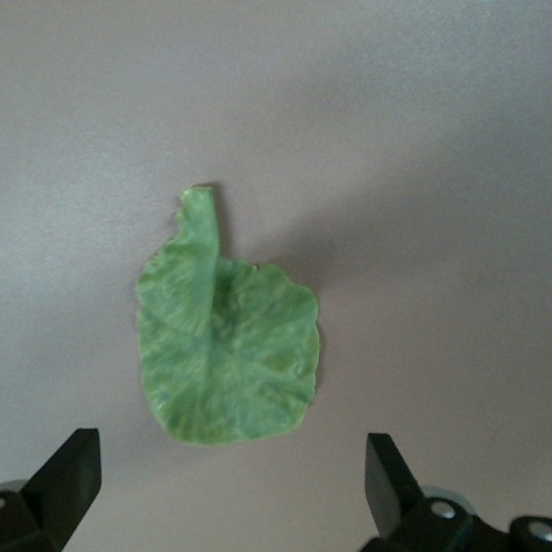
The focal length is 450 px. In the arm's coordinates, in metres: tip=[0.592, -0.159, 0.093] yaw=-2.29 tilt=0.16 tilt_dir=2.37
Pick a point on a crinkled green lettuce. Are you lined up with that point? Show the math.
Crinkled green lettuce: pixel (226, 326)
Where the gripper would land: (245, 355)
Offset right in the picture ≈ -0.010 m
Offset up in the picture ≈ 0.017 m
Picture right, in the arm's axes = (cos(yaw), sin(yaw)) = (cos(-2.29), sin(-2.29)) = (-0.659, -0.752)
Picture up, in the arm's axes = (-sin(yaw), cos(yaw)) = (0.752, -0.659)
Move = offset right * picture right + offset up * picture up = -0.010 * (-0.659, -0.752) + 0.017 * (0.752, -0.659) = (0.019, -0.004) m
New position = tip + move = (0.592, -0.159) + (0.019, -0.004) = (0.611, -0.163) m
Length of the move = sqrt(0.019^2 + (-0.004)^2) = 0.019 m
Lined up (within 0.02 m)? 0.019 < 0.02, so yes
